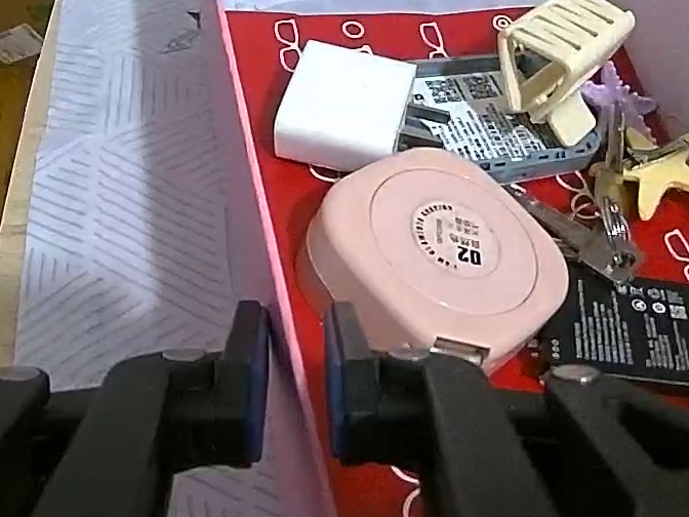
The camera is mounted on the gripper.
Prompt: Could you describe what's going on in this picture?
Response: A dark two-fingered gripper is positioned over the edge of a pink-sided container with a red patterned lining. Inside are assorted small items, including a rounded pink case, a white plug, keys, a yellow star shape and a black flat piece with printed text. Outside the container is a pale surface with a pattern of grey lines.

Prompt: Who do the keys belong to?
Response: I can't tell from the photo who owns the keys.

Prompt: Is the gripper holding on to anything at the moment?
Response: No object appears to be held, though its two dark fingers are on either side of a thin pink edge.

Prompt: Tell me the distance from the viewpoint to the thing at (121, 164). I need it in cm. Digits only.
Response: 30.9

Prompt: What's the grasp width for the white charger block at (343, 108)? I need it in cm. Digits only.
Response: 4.4

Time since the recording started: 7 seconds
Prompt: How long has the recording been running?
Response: It has been running for 7 seconds.

